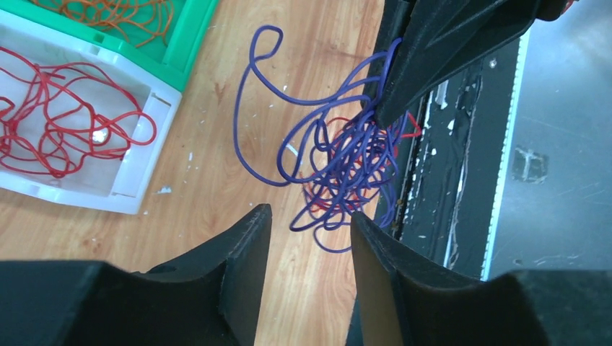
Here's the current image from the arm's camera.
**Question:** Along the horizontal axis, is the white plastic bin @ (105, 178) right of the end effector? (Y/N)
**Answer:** N

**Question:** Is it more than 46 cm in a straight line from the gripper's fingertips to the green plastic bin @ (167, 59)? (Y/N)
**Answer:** N

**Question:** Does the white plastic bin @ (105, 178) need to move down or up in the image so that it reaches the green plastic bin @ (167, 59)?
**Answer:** up

